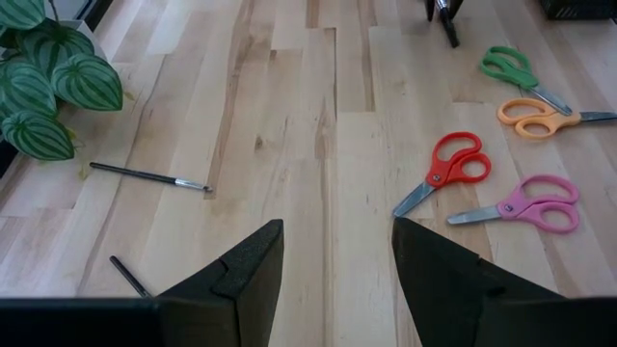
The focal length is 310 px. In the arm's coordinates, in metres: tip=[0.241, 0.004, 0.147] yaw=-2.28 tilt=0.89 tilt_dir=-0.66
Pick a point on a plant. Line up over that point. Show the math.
Plant: pixel (52, 67)
Spot straight below the gripper: (337, 304)
Offset right in the image ~ -0.274 m
Offset up in the image ~ 0.212 m
Image right, in the arm's axes = (cos(yaw), sin(yaw)) = (cos(-2.28), sin(-2.28)) = (-0.651, -0.759)
Image up, in the arm's axes = (-sin(yaw), cos(yaw)) = (0.759, -0.651)
Move = offset right * image right + offset up * image up = -0.274 * (-0.651, -0.759) + 0.212 * (0.759, -0.651) = (0.339, 0.070) m
New position = tip + move = (0.241, 0.004) + (0.339, 0.070) = (0.580, 0.074) m
Distance to move = sqrt(0.339**2 + 0.070**2) = 0.346 m
Lined up before moving (within 0.02 m)? 0.346 >= 0.02, so no
